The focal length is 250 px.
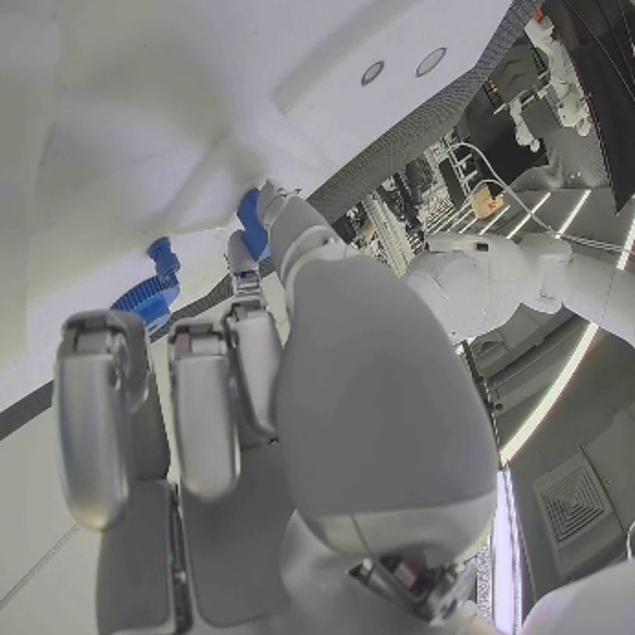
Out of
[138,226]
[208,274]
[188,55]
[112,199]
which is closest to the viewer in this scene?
[188,55]

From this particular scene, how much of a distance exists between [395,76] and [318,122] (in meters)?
0.05

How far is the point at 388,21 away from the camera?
63 mm

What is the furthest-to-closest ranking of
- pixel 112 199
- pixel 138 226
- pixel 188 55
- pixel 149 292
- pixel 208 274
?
1. pixel 208 274
2. pixel 149 292
3. pixel 138 226
4. pixel 112 199
5. pixel 188 55

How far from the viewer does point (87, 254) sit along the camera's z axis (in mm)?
70

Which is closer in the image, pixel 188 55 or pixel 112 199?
pixel 188 55

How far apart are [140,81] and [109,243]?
0.208 feet

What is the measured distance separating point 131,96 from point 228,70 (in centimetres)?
2.8

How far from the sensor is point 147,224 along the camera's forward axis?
0.295 feet

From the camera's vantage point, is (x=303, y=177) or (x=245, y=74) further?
(x=303, y=177)

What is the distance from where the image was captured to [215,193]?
4.34 inches

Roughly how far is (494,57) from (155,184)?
1.171ft

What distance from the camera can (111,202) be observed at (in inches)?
2.42

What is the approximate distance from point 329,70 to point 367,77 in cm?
3.0

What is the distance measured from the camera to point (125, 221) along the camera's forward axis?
0.08m

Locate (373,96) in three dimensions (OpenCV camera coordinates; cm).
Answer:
(3.3, -9.8, 11.5)

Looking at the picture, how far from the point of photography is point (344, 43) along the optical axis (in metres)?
0.07

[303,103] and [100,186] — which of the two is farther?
[303,103]

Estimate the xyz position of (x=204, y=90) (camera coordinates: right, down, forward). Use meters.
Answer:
(-0.032, -0.051, 0.053)

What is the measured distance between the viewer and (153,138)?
2.15 inches

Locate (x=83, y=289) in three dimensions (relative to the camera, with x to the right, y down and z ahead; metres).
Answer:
(-0.111, -0.008, 0.085)

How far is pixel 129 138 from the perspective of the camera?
0.05m

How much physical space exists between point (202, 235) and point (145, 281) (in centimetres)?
4.6
